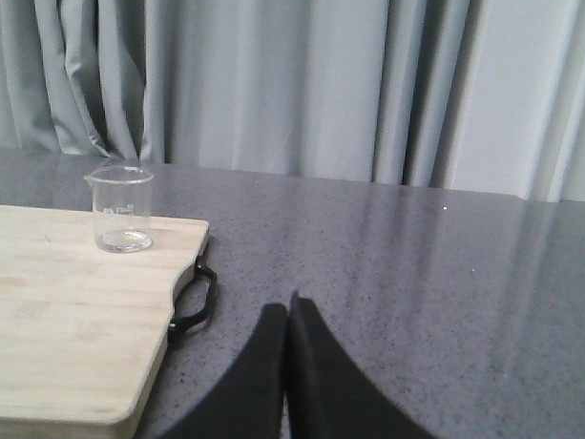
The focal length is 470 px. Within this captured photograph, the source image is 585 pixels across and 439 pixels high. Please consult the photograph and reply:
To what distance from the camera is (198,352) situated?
11.44 inches

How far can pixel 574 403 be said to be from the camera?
11.07 inches

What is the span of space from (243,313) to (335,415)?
0.910 ft

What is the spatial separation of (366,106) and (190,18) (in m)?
0.309

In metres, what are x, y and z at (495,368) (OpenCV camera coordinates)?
(0.132, 0.096, 0.308)

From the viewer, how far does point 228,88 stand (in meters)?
0.750

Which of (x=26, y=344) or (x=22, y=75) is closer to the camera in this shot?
(x=26, y=344)

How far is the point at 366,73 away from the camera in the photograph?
720mm

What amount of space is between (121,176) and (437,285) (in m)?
0.292

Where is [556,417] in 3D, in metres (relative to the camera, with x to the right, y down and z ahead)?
(0.149, 0.112, 0.269)

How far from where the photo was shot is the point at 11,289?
309 mm

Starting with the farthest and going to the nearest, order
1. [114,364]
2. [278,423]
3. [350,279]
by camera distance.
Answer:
[350,279] > [114,364] > [278,423]

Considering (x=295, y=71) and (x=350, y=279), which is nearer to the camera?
(x=350, y=279)

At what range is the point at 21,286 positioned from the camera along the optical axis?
0.313 metres

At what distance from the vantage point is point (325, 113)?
750 millimetres

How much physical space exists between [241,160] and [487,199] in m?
0.395

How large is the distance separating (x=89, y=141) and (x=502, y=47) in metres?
0.661

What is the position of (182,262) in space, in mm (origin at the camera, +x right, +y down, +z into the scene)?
(-87, 34, 371)

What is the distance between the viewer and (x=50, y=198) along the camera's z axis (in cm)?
54.9

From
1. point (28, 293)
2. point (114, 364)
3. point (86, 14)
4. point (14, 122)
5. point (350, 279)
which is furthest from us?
point (14, 122)

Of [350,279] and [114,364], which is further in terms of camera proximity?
[350,279]

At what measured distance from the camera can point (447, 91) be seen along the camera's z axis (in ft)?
2.433

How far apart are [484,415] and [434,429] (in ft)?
0.114
